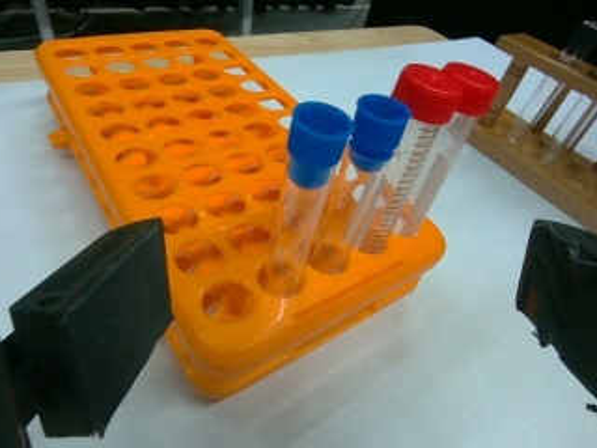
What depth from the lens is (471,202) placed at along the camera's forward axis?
0.950ft

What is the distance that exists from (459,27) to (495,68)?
0.827 meters

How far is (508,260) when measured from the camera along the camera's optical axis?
25.3 centimetres

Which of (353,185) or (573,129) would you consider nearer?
(353,185)

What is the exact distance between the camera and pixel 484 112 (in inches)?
5.47

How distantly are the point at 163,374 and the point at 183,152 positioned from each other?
0.340ft

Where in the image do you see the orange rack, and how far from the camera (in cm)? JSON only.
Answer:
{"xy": [181, 150], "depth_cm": 20.3}

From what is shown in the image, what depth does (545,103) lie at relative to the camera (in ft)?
1.020

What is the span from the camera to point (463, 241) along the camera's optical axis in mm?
259

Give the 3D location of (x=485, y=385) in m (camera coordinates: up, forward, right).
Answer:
(-0.077, 0.190, 0.089)

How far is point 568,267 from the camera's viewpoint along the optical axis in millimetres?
75

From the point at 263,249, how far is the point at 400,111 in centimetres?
7.8

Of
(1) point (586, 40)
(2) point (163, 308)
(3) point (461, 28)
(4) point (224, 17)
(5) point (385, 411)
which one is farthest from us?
(4) point (224, 17)

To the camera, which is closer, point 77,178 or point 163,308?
point 163,308

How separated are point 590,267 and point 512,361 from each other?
156 mm

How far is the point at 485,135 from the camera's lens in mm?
334

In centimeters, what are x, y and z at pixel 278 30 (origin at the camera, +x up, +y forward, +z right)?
(98.7, 206.9, -9.9)

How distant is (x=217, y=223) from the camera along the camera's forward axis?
0.169m
